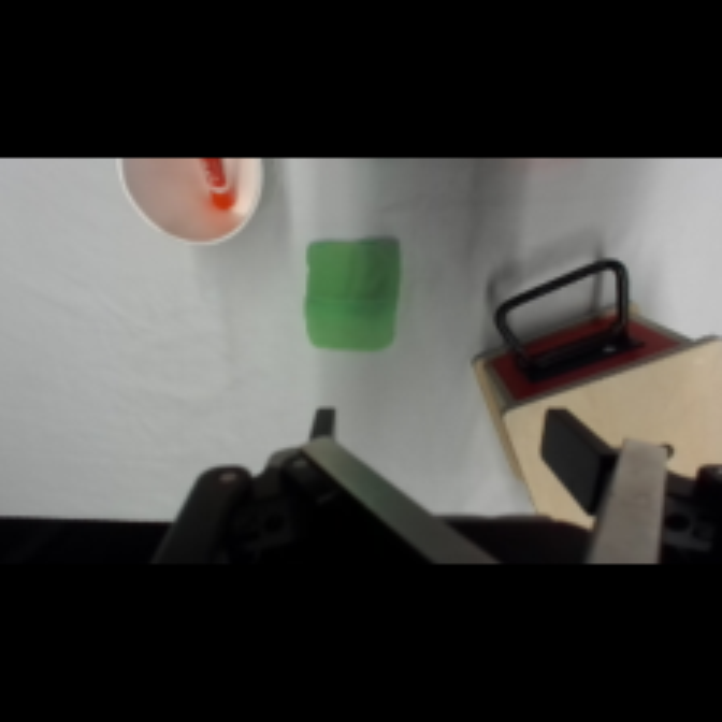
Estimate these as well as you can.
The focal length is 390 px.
what sideways direction should the white cup move in to be centred in the image horizontally?
Answer: Right.
Is the green block at pixel 352,294 under 5 centimeters wide? (yes/no)
Answer: No.
For the green block at pixel 352,294 to end up at the white cup, does it shift right or left?
Answer: Left.
